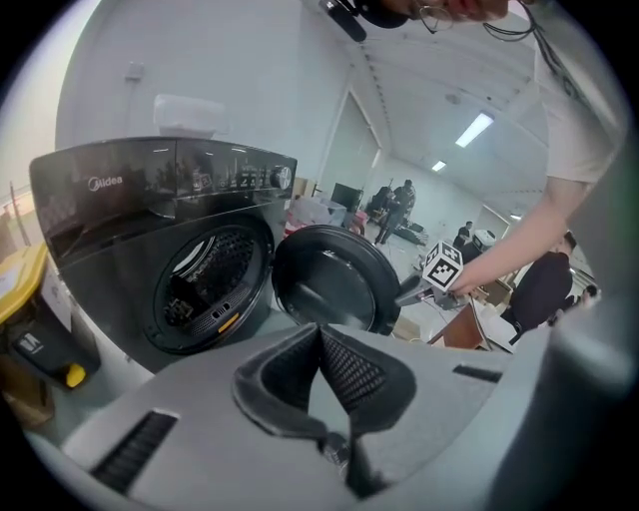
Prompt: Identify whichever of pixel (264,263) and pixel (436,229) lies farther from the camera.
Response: pixel (436,229)

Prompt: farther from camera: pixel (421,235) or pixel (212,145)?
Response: pixel (421,235)

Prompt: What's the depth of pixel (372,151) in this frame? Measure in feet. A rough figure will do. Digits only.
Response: 13

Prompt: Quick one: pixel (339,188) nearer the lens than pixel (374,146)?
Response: yes

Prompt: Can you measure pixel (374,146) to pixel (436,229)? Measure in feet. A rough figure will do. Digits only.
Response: 12

